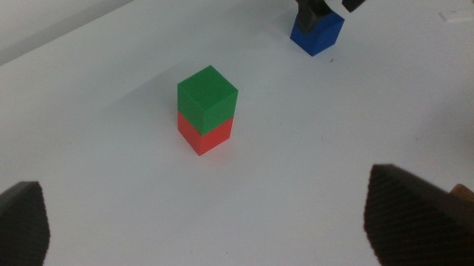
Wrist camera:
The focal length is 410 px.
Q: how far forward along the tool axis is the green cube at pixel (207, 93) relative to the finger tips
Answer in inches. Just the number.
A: 12.7
